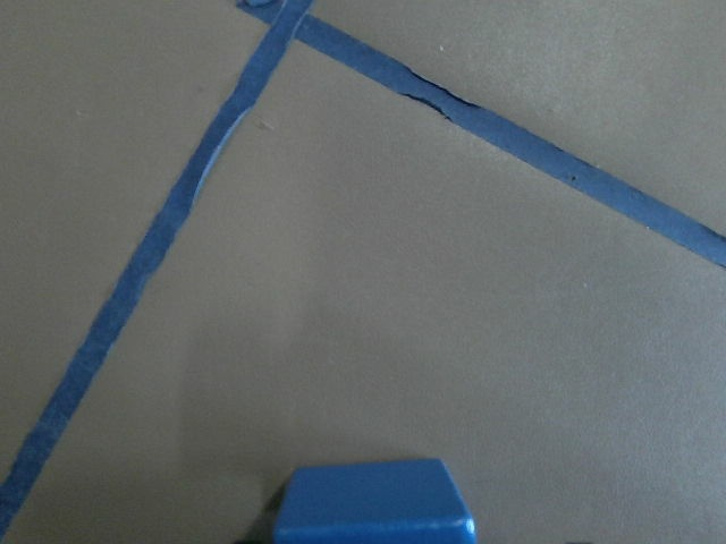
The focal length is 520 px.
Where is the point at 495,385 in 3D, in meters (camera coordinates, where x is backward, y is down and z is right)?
(-0.179, 0.039, 0.045)

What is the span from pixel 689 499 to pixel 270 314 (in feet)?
0.51

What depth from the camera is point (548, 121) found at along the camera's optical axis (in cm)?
18.3

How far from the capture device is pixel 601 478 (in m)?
0.18

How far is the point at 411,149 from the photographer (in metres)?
0.18

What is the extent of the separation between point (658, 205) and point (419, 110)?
89 mm

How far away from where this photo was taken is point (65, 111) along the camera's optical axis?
0.18 m

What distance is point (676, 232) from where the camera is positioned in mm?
181

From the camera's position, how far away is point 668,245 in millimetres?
182

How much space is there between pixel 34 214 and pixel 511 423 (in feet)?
0.58

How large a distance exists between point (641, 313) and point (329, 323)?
0.11 metres

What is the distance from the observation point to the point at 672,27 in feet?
0.60

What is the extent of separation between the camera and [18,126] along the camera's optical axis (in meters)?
0.18

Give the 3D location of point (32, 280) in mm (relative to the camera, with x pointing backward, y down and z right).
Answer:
(-178, 3, -113)

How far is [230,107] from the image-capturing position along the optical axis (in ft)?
0.59

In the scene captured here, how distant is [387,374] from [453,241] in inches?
2.00

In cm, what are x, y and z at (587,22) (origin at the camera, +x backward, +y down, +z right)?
(-18.4, -8.7, 7.8)

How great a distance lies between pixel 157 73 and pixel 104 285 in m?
0.07
